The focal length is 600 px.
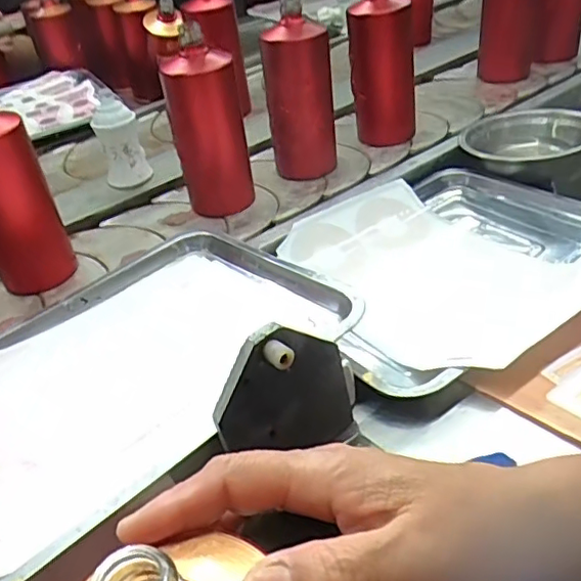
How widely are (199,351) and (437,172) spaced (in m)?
0.42

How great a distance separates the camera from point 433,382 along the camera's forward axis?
46.3 cm

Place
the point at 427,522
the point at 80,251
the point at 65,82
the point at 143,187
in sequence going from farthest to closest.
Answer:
the point at 65,82 > the point at 143,187 > the point at 80,251 > the point at 427,522

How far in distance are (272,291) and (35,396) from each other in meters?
0.22

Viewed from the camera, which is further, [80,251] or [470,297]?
[80,251]

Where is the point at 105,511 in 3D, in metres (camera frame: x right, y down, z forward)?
(-0.110, 0.132, 0.359)

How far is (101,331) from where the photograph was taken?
0.54 metres

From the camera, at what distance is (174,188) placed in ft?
2.69

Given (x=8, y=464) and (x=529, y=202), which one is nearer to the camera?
(x=8, y=464)

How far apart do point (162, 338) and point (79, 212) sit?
37.6cm

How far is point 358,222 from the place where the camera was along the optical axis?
27.50 inches

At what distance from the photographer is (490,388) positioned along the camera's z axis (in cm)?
47.1

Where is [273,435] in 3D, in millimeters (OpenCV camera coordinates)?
(-11, 97, 405)

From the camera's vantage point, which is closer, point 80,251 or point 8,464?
point 8,464

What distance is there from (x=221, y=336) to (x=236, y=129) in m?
0.30

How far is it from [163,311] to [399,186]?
34.9cm

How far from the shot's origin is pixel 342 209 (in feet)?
2.33

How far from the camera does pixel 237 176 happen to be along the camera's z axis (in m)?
0.74

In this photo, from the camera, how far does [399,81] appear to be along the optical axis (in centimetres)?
78.6

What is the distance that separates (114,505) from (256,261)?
0.27 m

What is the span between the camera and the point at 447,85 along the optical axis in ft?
3.43

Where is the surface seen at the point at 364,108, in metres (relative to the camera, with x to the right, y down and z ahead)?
(0.110, -0.270, 0.893)

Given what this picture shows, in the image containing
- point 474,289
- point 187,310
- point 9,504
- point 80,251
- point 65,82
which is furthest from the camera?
point 65,82
